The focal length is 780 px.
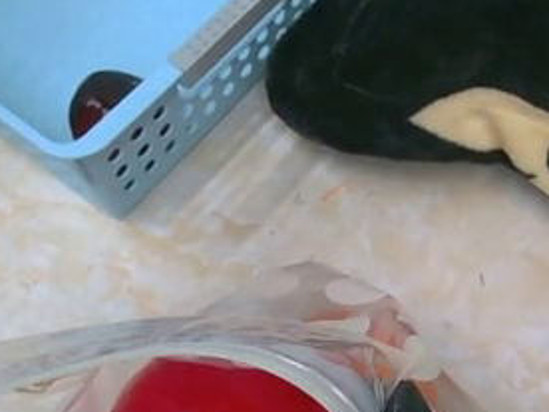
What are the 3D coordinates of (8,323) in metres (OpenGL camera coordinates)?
(-0.128, -0.059, -0.403)

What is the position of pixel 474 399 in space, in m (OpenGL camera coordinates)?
(0.095, -0.092, -0.356)

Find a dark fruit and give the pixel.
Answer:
(98, 102)

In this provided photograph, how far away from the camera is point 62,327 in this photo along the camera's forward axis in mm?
399

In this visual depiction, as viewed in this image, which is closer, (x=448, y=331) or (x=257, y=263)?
(x=448, y=331)

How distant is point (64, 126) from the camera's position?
0.448m

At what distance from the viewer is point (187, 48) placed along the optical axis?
0.365 metres

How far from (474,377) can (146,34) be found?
26.7 cm

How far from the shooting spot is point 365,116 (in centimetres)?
37.3

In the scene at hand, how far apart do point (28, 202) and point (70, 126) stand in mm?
55

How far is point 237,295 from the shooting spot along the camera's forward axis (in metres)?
0.395

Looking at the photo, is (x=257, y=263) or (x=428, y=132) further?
(x=257, y=263)

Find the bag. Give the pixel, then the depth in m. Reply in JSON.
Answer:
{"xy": [329, 293], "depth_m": 0.386}

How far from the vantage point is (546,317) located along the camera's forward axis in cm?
37.6

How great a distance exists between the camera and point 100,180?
14.79 inches

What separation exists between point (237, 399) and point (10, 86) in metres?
0.276

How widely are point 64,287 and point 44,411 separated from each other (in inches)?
2.46

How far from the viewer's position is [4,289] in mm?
411

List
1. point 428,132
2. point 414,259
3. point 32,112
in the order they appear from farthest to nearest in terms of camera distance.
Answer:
point 32,112 → point 414,259 → point 428,132

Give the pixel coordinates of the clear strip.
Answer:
(70,361)
